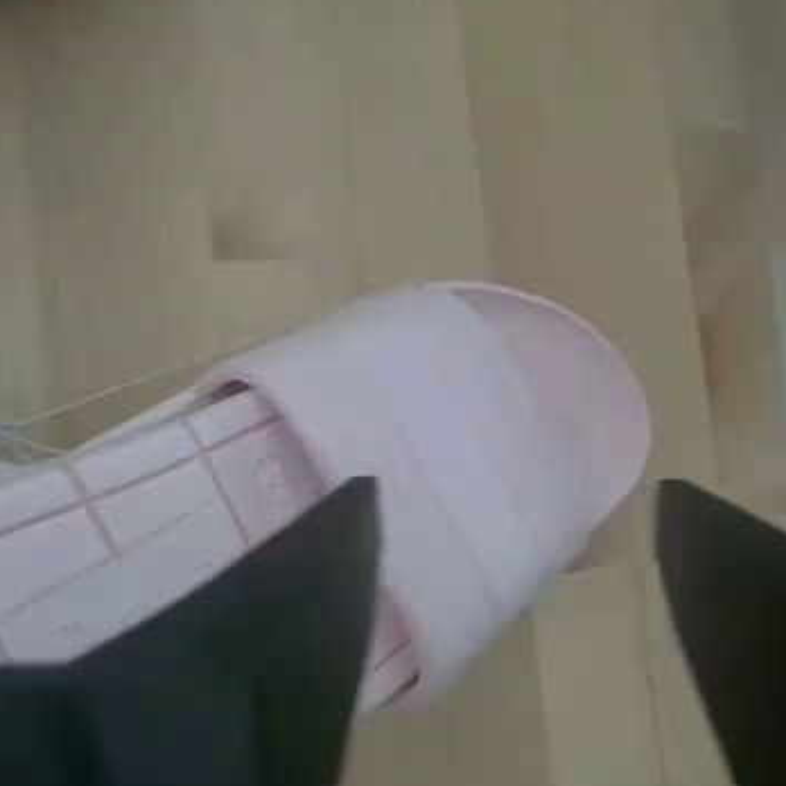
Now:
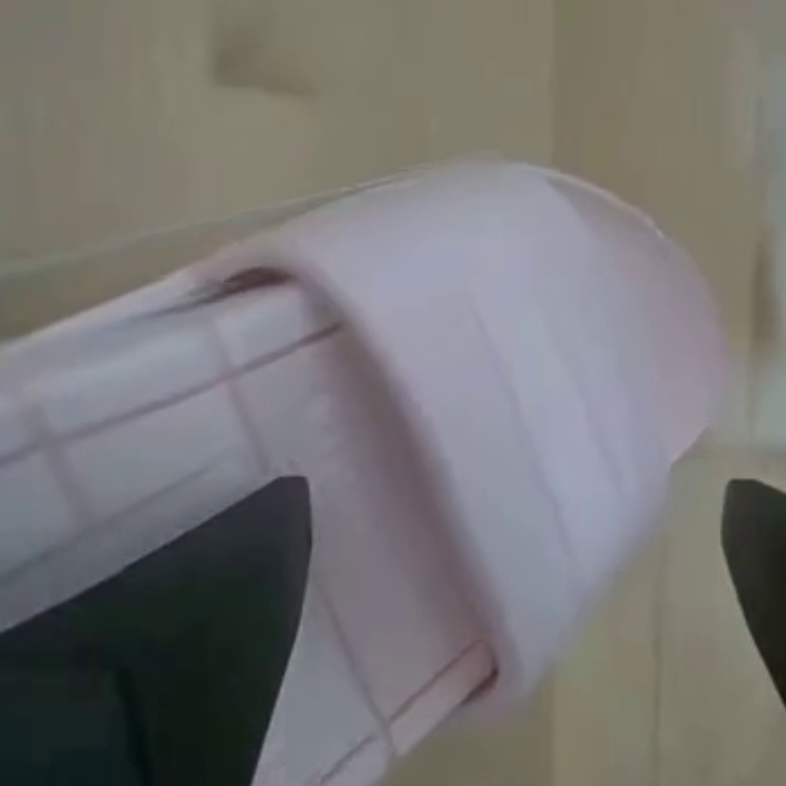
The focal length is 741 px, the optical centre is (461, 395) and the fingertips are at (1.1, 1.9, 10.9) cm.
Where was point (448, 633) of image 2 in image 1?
[382, 635]
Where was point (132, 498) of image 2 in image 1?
[142, 532]
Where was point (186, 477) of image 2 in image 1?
[177, 519]
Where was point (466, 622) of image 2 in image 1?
[395, 628]
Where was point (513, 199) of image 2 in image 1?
[418, 309]
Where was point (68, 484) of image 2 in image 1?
[101, 525]
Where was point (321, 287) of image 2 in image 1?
[262, 391]
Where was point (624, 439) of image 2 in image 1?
[535, 483]
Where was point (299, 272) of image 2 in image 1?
[251, 382]
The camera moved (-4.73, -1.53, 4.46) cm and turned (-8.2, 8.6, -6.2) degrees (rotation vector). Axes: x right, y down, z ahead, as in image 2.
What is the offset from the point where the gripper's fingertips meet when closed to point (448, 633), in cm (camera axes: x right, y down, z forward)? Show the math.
Match in image 1: (382, 635)
Lens distortion: small
Corrected for the turn = (382, 635) rotated by (8.2, -8.6, 6.2) degrees = (252, 512)
Parallax in x = 252 - 448 = -196 px
Pixels from centre = 252 - 461 = -209 px
Depth = (focal length * move right - pixels from centre * move ahead) / parallax = (741 * (-4.73) - (-209) * 4.46) / (-196) = (-3504.93 - (-932.14)) / (-196) = -2572.79 / (-196) = 13.1 cm
Right of the camera = (x - centre x) * depth / focal length = (448 - 461) * 13.1 / 741 = -0.2 cm
Down from the camera = (y - centre y) * depth / focal length = (633 - 395) * 13.1 / 741 = 4.2 cm
Offset = (right, down, depth) - fingertips = (-0.2, 4.2, 13.1) - (1.1, 1.9, 10.9) = (-1.3, 2.3, 2.2) cm
Between the fingers? no
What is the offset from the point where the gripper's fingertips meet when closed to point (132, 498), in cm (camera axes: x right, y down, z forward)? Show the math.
Match in image 1: (142, 532)
Lens distortion: small
Corrected for the turn = (142, 532) rotated by (8.2, -8.6, 6.2) degrees = (-3, 387)
Parallax in x = -3 - 132 = -135 px
Pixels from centre = -3 - 461 = -464 px
Depth = (focal length * move right - pixels from centre * move ahead) / parallax = (741 * (-4.73) - (-464) * 4.46) / (-135) = (-3504.93 - (-2069.44)) / (-135) = -1435.49 / (-135) = 10.6 cm
Right of the camera = (x - centre x) * depth / focal length = (132 - 461) * 10.6 / 741 = -4.7 cm
Down from the camera = (y - centre y) * depth / focal length = (498 - 395) * 10.6 / 741 = 1.5 cm
Offset = (right, down, depth) - fingertips = (-4.7, 1.5, 10.6) - (1.1, 1.9, 10.9) = (-5.8, -0.4, -0.3) cm
Between the fingers? no
